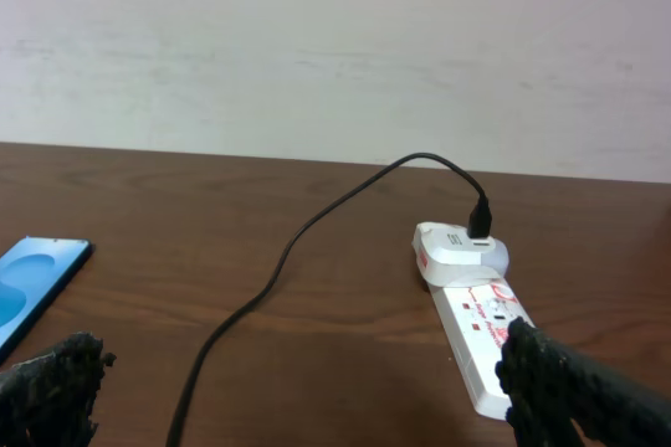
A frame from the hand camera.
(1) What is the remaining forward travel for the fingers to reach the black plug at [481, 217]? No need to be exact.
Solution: around 10 in
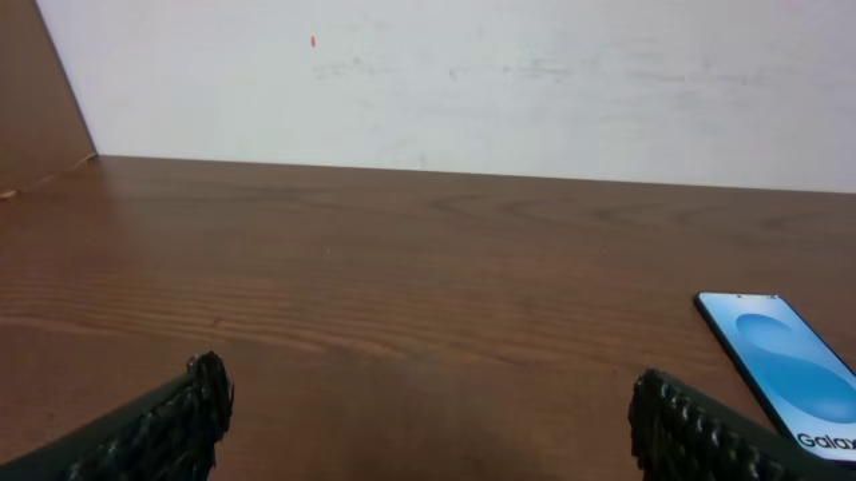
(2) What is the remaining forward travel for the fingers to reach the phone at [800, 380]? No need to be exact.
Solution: around 6 in
